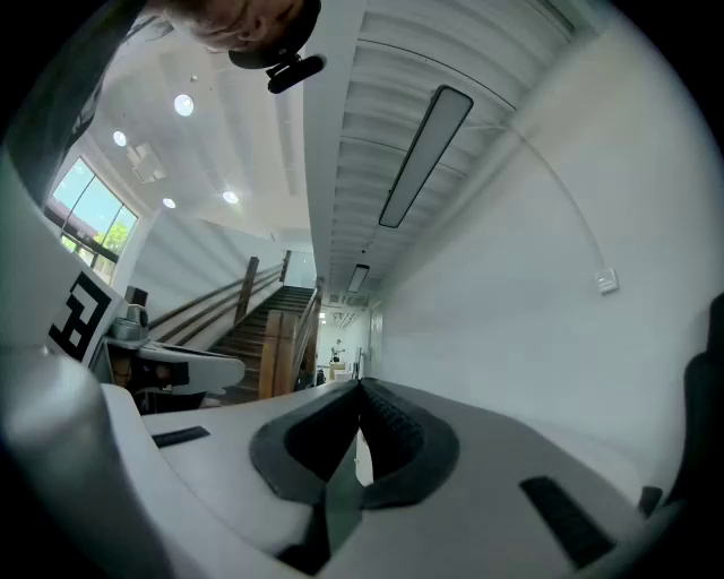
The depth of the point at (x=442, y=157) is 4 ft.
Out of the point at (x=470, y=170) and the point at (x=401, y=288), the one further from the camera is the point at (x=401, y=288).
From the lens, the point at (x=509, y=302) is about 3 ft away.
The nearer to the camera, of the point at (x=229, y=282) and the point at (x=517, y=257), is the point at (x=517, y=257).
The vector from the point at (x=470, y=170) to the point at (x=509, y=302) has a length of 4 ft.
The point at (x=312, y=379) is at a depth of 8 ft.
